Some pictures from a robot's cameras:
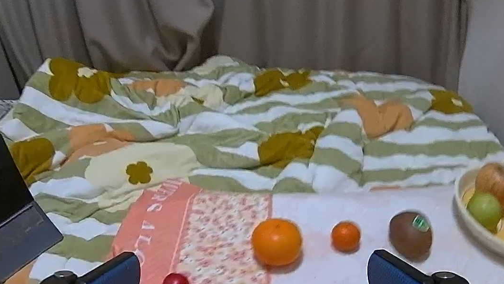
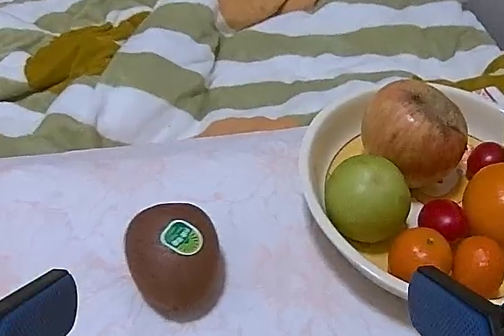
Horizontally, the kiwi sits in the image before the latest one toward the right.
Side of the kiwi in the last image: left.
